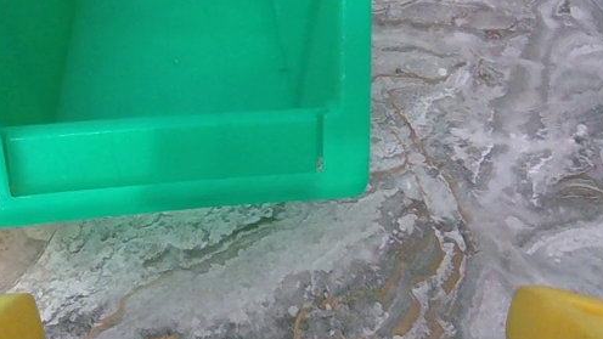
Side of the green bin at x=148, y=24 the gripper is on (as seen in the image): right
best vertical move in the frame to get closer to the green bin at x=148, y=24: up
